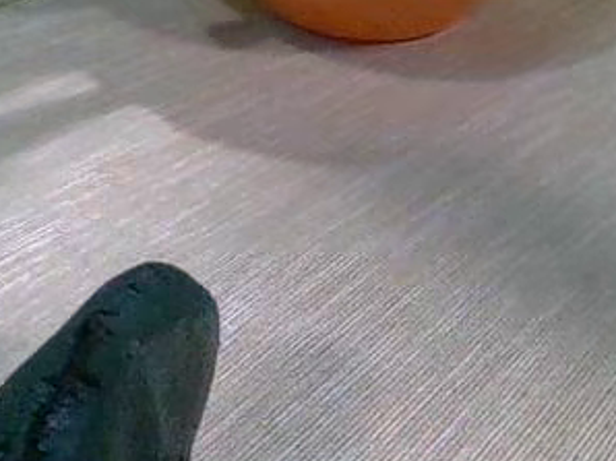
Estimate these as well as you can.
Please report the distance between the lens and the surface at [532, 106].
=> Approx. 0.274 metres.
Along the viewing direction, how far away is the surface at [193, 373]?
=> Approx. 0.094 metres.
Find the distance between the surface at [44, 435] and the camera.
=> Approx. 0.068 metres.
